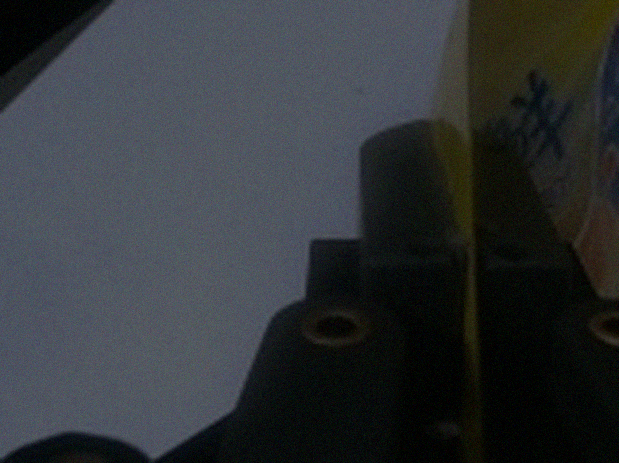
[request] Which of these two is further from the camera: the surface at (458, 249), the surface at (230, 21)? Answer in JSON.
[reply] {"value": "surface at (230, 21)"}
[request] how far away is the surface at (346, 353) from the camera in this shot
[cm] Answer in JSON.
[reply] {"value_cm": 7.1}
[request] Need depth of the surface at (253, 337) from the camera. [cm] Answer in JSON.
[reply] {"value_cm": 33.9}
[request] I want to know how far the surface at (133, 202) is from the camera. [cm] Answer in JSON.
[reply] {"value_cm": 40.1}
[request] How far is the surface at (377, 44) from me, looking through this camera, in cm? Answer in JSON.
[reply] {"value_cm": 41.1}
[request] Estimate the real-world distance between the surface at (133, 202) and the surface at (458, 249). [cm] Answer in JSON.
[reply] {"value_cm": 33.4}
